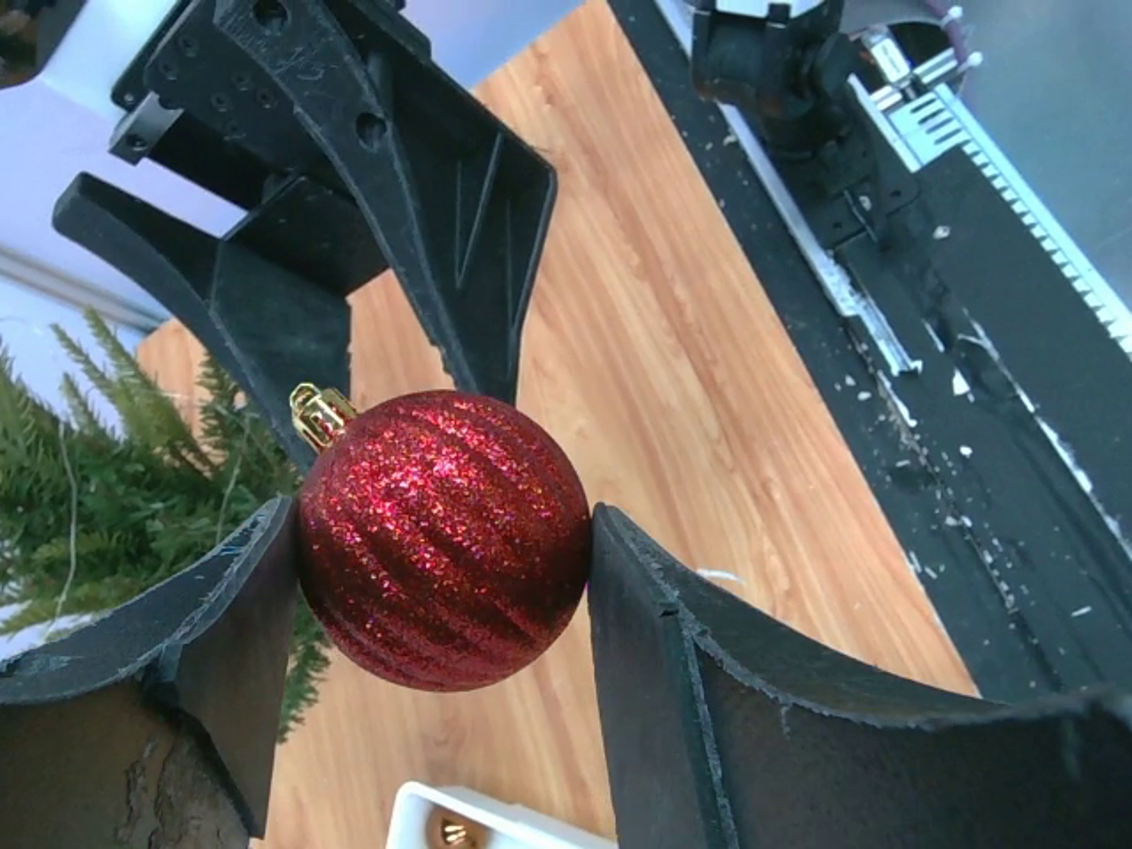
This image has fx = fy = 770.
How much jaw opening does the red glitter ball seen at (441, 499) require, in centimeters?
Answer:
5.0 cm, roughly.
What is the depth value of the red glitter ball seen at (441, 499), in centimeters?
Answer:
About 12.7 cm from the camera.
